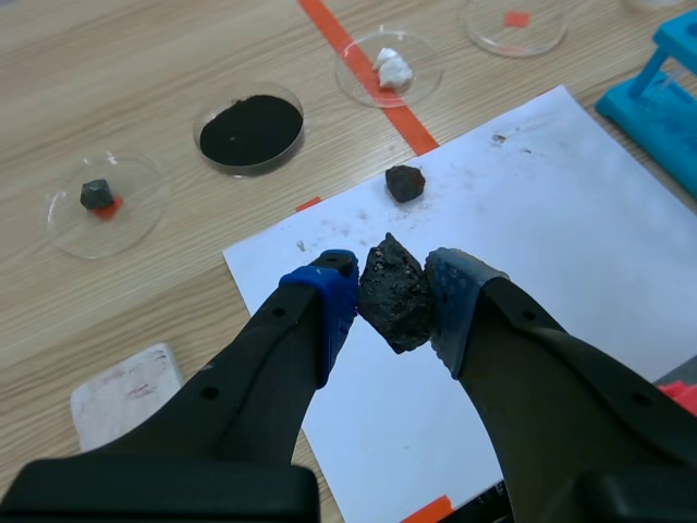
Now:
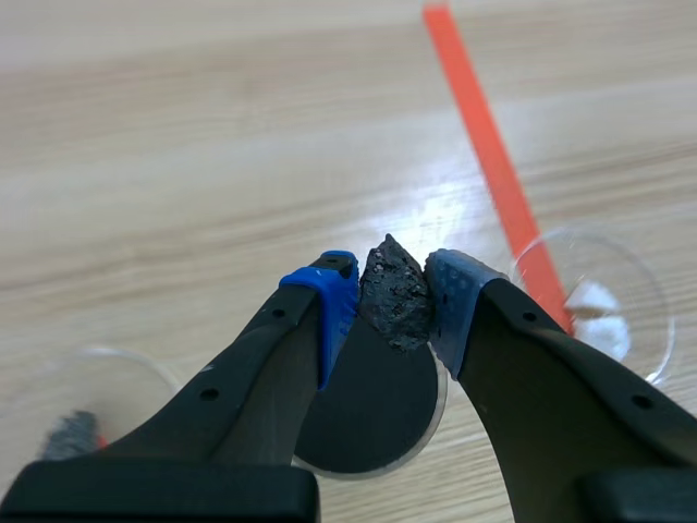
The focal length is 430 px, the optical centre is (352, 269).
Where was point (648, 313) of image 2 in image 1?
[424, 61]
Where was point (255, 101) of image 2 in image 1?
[164, 25]
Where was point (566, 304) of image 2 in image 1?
[372, 68]
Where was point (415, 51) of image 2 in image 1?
out of view
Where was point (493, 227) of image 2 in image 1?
[322, 45]
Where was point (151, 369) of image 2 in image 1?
[135, 160]
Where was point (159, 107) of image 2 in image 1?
[106, 42]
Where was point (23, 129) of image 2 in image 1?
[25, 73]
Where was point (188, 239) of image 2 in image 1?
[141, 98]
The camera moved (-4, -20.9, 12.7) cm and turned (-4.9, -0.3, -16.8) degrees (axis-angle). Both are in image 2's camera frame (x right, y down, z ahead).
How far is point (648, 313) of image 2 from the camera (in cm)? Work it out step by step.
Match in image 1: (424, 61)
Lens distortion: small
Without the rotation = (424, 61) rotated by (4.9, 0.3, 16.8) degrees = (495, 46)
Shift in y = 46 − 313 = -267 px
Pixels from centre = 46 − 269 = -223 px
Depth = (focal length × move down − pixels from centre × move ahead) ÷ shift = (430 × (-20.9) − (-223) × 12.7) ÷ (-267) = (-8987 − (-2832.1)) ÷ (-267) = -6154.9 ÷ (-267) = 23.1 cm
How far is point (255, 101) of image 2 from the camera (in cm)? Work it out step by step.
Match in image 1: (164, 25)
Lens distortion: small
Without the rotation = (164, 25) rotated by (4.9, 0.3, 16.8) degrees = (244, -73)
Shift in y = -73 − 101 = -174 px
Pixels from centre = -73 − 269 = -342 px
Depth = (focal length × move down − pixels from centre × move ahead) ÷ shift = (430 × (-20.9) − (-342) × 12.7) ÷ (-174) = (-8987 − (-4343.4)) ÷ (-174) = -4643.6 ÷ (-174) = 26.7 cm
